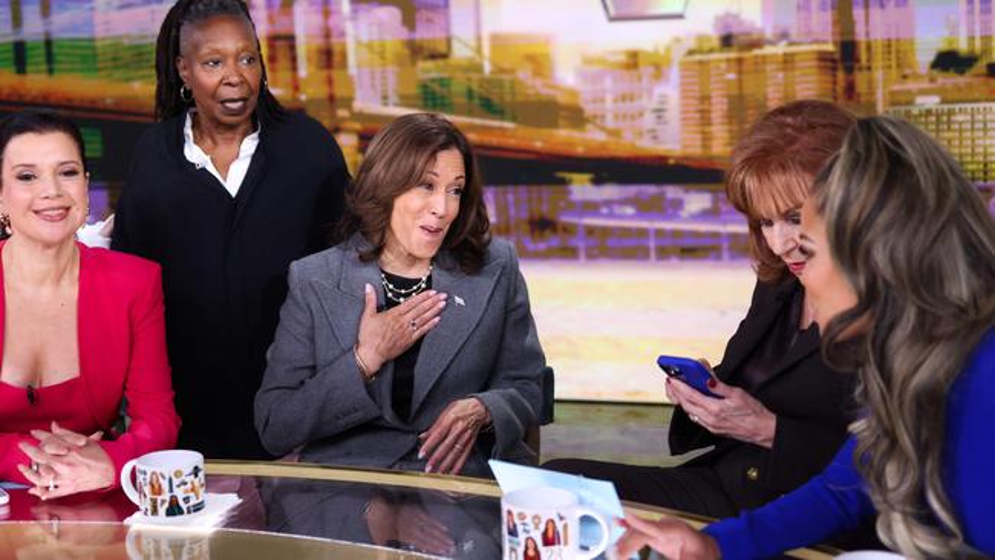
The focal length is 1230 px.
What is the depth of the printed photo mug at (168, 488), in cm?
168.6
